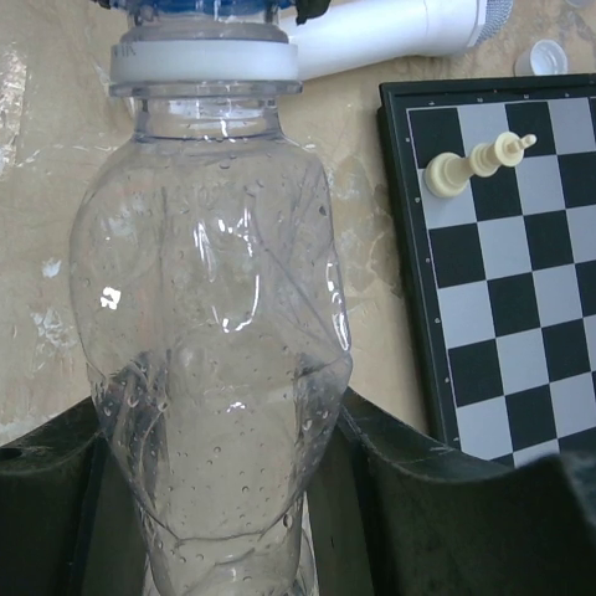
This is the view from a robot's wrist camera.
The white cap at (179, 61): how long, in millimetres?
29 mm.

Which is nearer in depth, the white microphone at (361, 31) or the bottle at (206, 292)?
The bottle sits closer.

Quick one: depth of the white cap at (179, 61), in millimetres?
About 70 mm from the camera.

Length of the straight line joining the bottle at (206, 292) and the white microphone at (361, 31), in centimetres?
The distance is about 24.9 cm.

